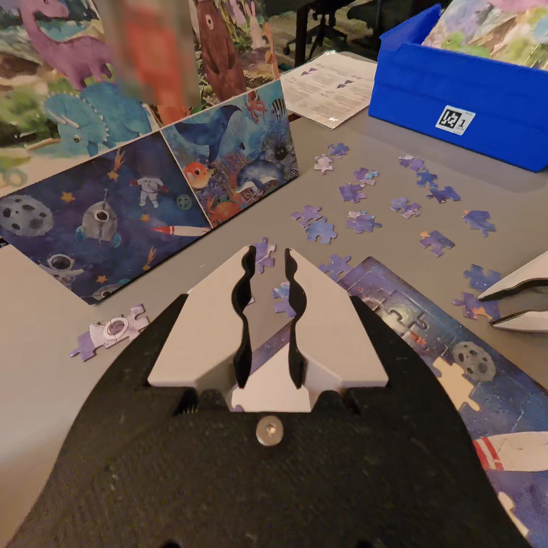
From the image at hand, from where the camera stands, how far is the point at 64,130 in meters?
0.18

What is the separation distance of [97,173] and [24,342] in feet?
0.58

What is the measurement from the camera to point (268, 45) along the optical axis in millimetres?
240

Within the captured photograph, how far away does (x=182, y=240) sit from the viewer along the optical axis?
0.27 metres

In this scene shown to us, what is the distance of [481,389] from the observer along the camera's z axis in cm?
18.8

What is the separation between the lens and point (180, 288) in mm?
245

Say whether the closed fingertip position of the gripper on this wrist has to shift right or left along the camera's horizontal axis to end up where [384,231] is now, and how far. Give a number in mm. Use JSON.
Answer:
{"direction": "right", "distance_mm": 134}

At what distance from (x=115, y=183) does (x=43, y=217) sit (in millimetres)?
61

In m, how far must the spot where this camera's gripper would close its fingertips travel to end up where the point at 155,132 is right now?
0.17

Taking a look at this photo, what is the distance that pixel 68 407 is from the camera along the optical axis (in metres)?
0.19

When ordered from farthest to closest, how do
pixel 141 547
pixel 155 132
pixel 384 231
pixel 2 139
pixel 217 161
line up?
pixel 384 231
pixel 217 161
pixel 155 132
pixel 2 139
pixel 141 547

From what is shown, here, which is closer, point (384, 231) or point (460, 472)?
point (460, 472)

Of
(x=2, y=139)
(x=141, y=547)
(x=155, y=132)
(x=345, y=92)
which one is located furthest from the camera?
(x=345, y=92)

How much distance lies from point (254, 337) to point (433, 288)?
0.621ft

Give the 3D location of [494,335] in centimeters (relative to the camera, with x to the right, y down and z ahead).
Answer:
(20.2, 5.7, 21.1)

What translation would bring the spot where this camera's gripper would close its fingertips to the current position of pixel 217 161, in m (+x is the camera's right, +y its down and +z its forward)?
(-0.063, -0.111, 0.103)

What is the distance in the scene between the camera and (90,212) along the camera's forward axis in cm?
20.4

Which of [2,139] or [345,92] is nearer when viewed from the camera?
[2,139]

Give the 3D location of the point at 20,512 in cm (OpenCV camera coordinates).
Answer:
(-17.4, 16.4, 15.8)

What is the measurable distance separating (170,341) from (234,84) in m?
0.27

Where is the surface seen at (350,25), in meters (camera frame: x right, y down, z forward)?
(0.815, -2.644, 2.447)

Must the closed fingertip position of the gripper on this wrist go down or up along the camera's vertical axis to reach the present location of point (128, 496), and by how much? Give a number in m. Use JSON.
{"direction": "down", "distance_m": 0.054}

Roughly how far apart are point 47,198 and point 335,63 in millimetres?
639

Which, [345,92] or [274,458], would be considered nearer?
[274,458]

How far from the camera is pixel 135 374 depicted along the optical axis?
6.5 centimetres

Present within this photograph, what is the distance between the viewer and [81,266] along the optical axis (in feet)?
0.71

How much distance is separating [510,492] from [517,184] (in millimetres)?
356
